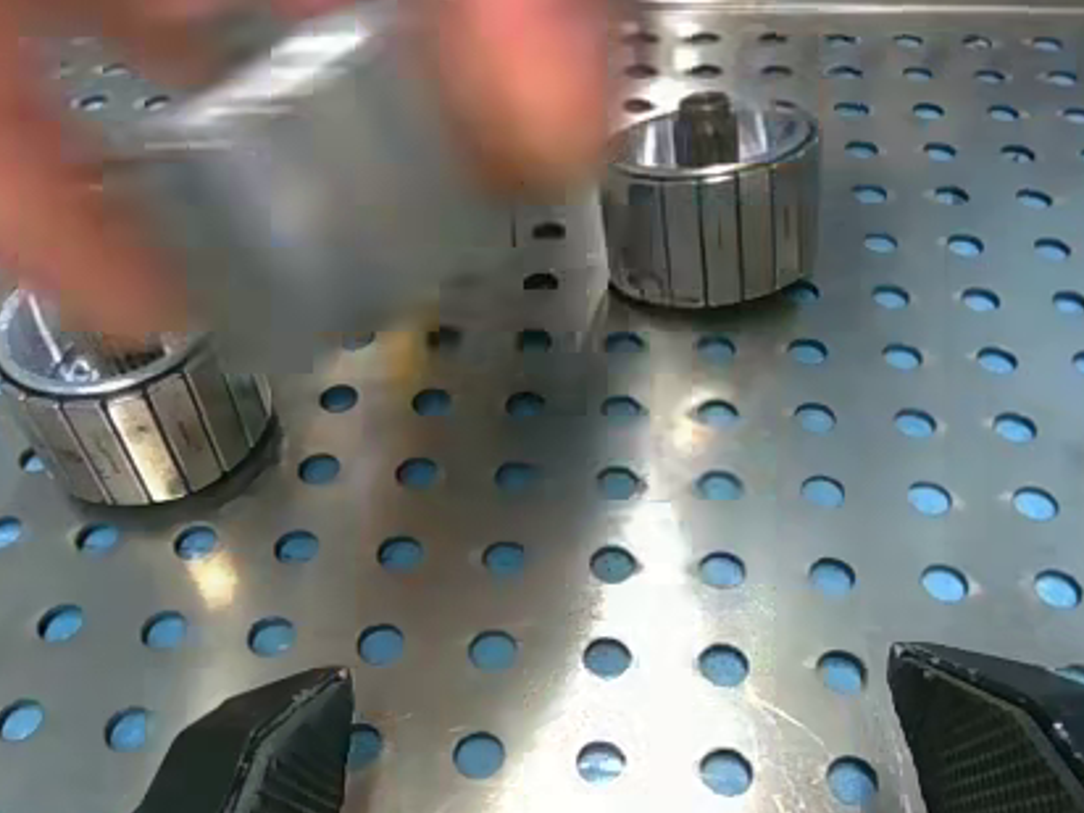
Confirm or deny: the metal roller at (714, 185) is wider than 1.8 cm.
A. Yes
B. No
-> A
